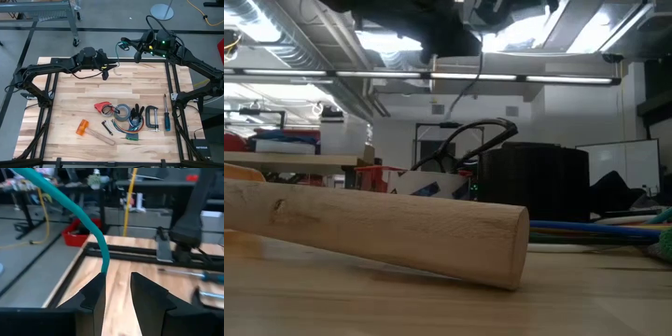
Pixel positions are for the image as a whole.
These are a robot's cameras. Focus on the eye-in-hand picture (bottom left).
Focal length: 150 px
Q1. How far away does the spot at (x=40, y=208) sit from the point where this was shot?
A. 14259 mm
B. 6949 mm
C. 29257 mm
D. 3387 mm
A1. D.

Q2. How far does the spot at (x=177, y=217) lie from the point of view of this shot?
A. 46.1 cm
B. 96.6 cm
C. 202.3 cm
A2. B.

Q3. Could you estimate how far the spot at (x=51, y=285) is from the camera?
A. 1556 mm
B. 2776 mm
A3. A.

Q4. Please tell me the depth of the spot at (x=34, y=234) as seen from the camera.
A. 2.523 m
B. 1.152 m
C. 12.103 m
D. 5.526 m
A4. A.

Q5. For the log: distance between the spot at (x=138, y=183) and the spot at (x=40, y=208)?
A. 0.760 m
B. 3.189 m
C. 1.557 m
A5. B.

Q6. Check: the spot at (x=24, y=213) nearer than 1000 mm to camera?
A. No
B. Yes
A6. A.

